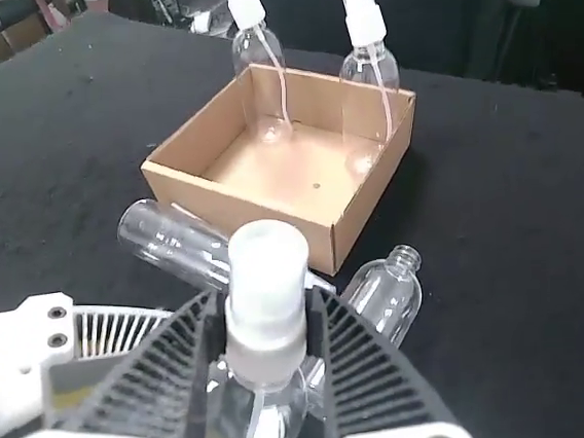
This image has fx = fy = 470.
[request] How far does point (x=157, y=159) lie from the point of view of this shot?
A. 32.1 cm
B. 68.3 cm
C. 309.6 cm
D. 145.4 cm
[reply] A
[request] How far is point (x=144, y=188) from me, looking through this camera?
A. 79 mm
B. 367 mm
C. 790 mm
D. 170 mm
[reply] B
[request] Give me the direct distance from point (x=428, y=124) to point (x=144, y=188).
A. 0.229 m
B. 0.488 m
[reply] A
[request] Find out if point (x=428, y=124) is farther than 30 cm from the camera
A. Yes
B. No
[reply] A
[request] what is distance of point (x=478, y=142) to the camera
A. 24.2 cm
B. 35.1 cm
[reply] B
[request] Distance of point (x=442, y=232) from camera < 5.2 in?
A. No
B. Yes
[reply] A
